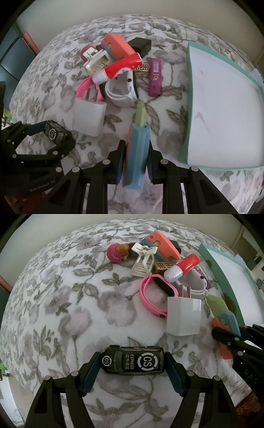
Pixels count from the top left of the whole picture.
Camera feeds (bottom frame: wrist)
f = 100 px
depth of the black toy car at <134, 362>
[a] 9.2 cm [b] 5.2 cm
[a] 9.2 cm
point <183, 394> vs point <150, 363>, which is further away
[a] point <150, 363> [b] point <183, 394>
[a] point <150, 363>
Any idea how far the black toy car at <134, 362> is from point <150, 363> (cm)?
1.5 cm
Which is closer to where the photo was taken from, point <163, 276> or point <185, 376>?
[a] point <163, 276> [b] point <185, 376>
[b] point <185, 376>
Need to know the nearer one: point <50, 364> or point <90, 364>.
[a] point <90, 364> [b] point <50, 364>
[a] point <90, 364>
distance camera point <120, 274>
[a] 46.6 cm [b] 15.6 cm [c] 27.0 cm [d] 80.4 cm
[b] 15.6 cm
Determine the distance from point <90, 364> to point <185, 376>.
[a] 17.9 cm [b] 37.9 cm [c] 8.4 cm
[c] 8.4 cm
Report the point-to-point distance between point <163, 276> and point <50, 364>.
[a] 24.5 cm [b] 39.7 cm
[a] 24.5 cm
